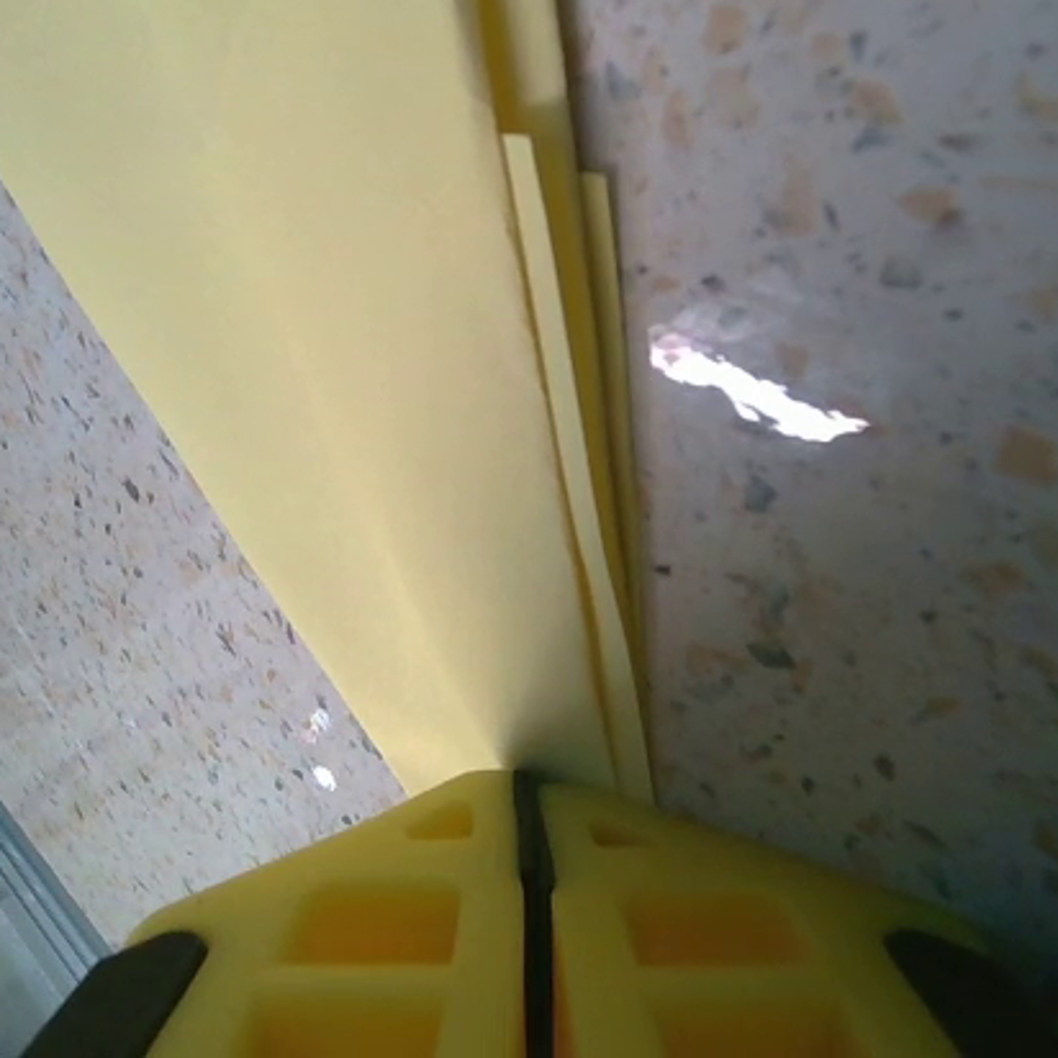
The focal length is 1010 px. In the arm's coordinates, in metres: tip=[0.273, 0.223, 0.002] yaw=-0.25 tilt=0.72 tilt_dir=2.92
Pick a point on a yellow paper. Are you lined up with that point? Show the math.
Yellow paper: pixel (209, 37)
Going straight down, the gripper lands at: (550, 820)
Offset right in the picture ≈ -0.036 m
Offset up in the picture ≈ 0.067 m
Picture right, in the arm's axes = (cos(yaw), sin(yaw)) = (cos(-0.25), sin(-0.25)) = (0.969, -0.247)
Picture up, in the arm's axes = (-sin(yaw), cos(yaw)) = (0.247, 0.969)
Move = offset right · picture right + offset up · picture up = -0.036 · (0.969, -0.247) + 0.067 · (0.247, 0.969) = (-0.018, 0.074) m
Target = tip + move = (0.273, 0.223) + (-0.018, 0.074) = (0.255, 0.297) m
Length of the move = √((-0.018)² + 0.074²) = 0.076 m
Lined up (within 0.02 m)? 0.076 ≥ 0.02, so no
